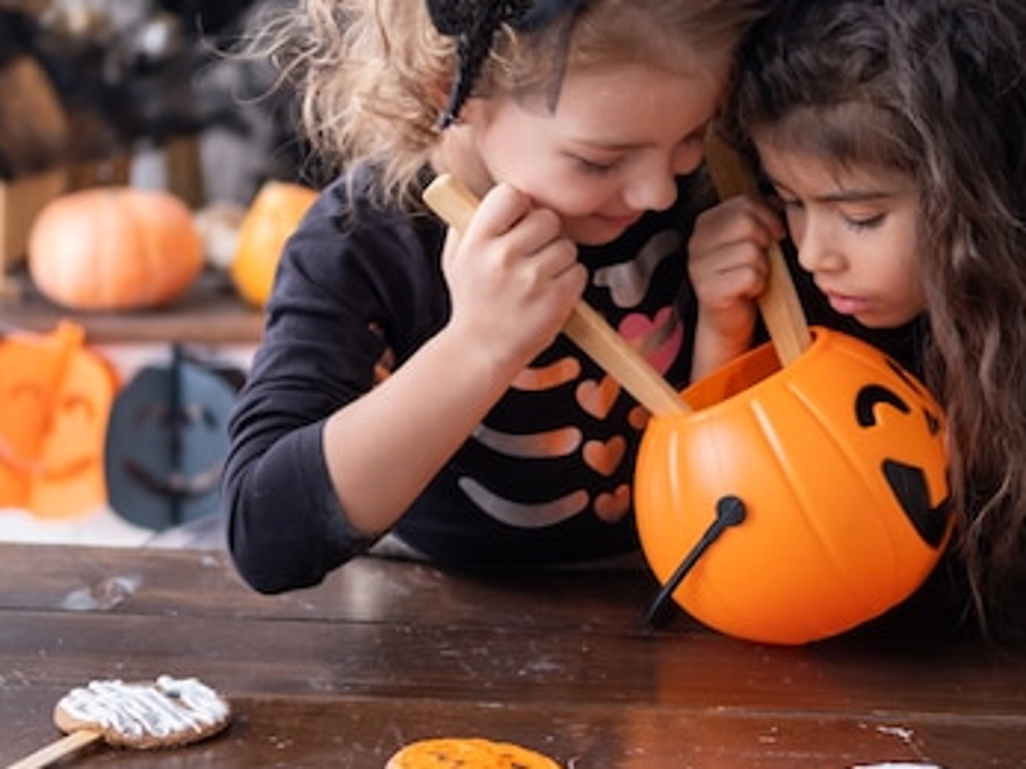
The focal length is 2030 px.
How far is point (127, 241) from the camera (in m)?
2.686
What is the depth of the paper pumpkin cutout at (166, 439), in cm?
264.1
